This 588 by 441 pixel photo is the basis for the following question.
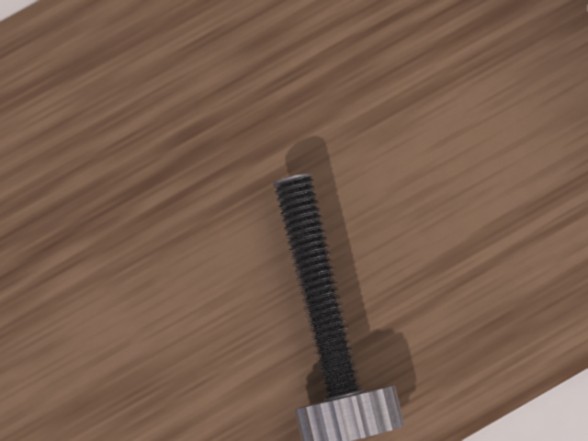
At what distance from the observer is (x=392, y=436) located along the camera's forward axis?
59.7 cm

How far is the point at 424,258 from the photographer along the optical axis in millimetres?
604

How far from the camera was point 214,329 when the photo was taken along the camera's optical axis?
23.65 inches

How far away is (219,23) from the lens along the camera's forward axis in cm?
61.3

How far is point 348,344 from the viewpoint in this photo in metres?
0.578

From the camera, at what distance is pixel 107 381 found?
1.964 feet

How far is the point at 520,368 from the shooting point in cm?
60.0

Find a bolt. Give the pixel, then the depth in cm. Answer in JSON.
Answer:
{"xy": [344, 397], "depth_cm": 57.2}

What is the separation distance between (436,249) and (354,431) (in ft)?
0.279

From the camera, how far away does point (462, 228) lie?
23.82 inches

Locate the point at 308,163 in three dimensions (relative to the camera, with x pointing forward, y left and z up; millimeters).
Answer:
(607, -6, 22)

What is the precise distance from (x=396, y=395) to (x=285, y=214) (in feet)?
0.259

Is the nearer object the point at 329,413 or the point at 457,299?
the point at 329,413

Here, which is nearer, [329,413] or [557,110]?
[329,413]

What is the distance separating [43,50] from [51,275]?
88 millimetres

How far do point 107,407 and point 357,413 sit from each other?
4.00 inches

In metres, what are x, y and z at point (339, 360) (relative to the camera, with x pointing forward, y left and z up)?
(0.574, -0.017, -0.051)
